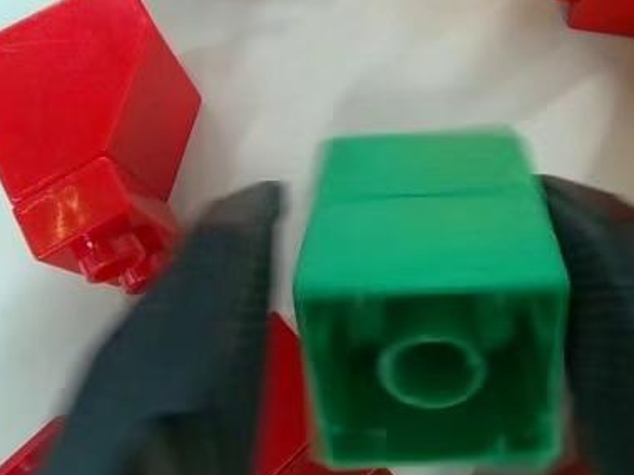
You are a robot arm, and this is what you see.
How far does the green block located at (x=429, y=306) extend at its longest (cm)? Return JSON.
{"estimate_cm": 5}
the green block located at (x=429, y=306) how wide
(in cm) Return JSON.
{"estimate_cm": 3}
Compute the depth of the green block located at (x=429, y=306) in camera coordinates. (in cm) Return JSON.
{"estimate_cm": 7}
